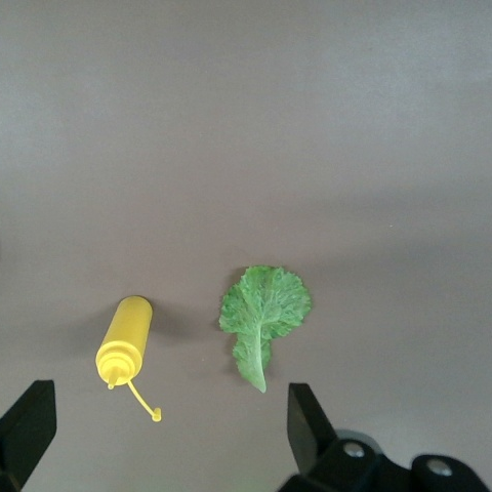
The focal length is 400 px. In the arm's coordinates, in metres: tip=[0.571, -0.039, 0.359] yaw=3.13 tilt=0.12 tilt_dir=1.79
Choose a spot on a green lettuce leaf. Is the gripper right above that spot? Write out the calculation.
Green lettuce leaf: at (264, 308)
Spot straight below the gripper: (182, 231)
Gap right in the picture ≈ 0.107 m
Gap up in the picture ≈ -0.101 m
Picture right, in the arm's axes = (cos(yaw), sin(yaw)) = (cos(3.13), sin(3.13)) = (-1.000, 0.012)
Picture up, in the arm's axes = (-sin(yaw), cos(yaw)) = (-0.012, -1.000)
Move = gap right × picture right + gap up × picture up = 0.107 × (-1.000, 0.012) + (-0.101) × (-0.012, -1.000) = (-0.106, 0.102) m
Goal = tip + move = (0.571, -0.039) + (-0.106, 0.102) = (0.465, 0.063) m
Length of the move = √((-0.106)² + 0.102²) = 0.147 m
Lined up (within 0.02 m)? 0.147 ≥ 0.02, so no
